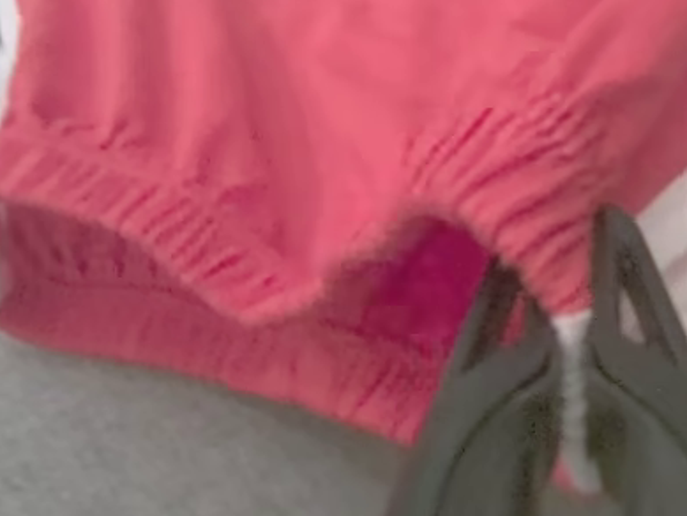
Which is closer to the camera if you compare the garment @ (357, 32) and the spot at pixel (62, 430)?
spot at pixel (62, 430)
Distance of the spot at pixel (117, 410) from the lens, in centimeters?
21.2
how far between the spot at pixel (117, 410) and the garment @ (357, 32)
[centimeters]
11.6
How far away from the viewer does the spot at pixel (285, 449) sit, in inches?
8.0
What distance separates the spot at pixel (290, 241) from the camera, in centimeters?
19.5
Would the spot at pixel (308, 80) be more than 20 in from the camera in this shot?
No.
